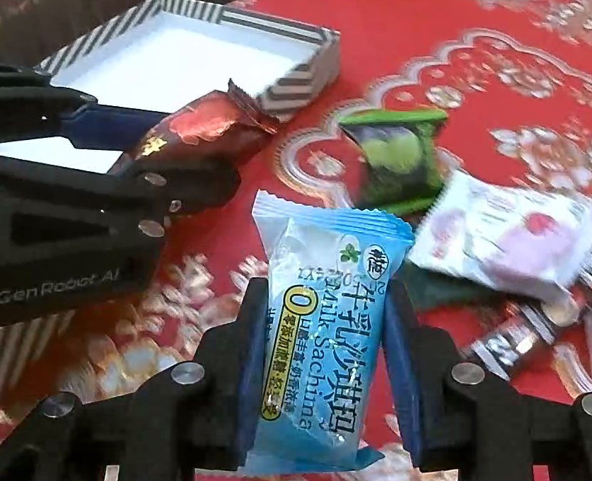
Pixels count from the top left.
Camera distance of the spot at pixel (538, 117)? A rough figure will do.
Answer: 0.28 meters
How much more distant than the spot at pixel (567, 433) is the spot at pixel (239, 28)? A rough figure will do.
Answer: 0.28 meters
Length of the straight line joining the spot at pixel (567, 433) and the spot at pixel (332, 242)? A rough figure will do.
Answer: 0.08 meters
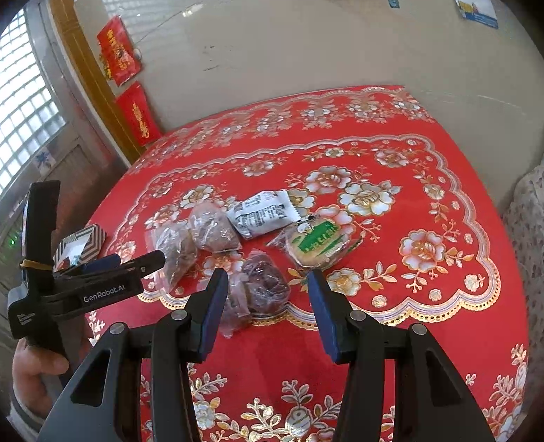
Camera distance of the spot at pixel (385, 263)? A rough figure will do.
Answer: 0.17 meters
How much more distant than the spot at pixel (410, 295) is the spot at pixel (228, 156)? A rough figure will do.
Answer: 0.24 meters
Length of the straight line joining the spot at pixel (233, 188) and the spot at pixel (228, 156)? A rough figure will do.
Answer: 0.11 meters
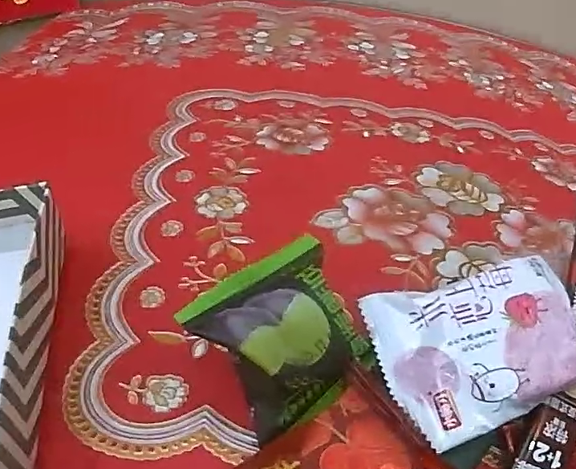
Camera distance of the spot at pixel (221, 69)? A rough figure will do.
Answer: 0.39 meters
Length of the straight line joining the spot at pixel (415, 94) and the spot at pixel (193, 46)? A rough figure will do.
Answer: 0.20 meters
